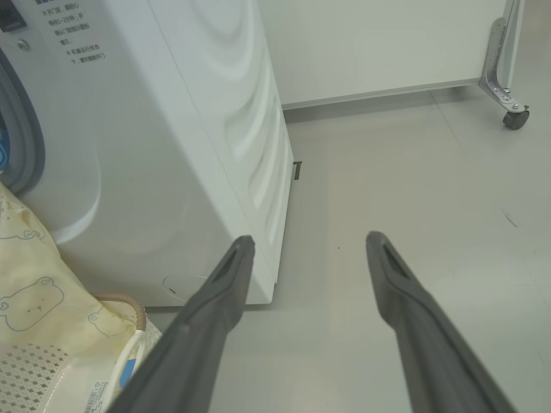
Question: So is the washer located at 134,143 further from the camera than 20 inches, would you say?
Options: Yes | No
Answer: No

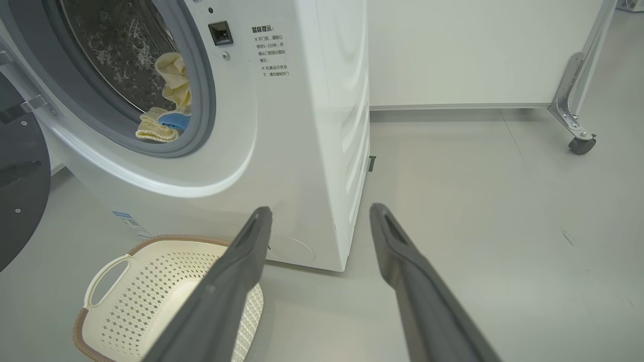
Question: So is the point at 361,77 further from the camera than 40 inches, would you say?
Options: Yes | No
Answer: No

